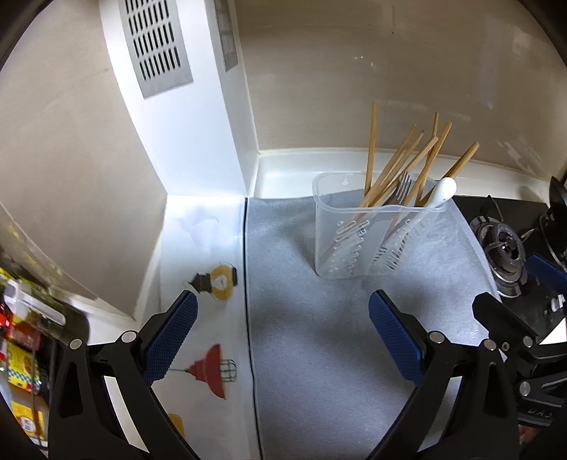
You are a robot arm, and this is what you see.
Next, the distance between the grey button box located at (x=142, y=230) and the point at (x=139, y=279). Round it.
not in the image

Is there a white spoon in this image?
yes

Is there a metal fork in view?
yes

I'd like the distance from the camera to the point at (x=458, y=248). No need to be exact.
281 millimeters

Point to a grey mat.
(x=318, y=336)

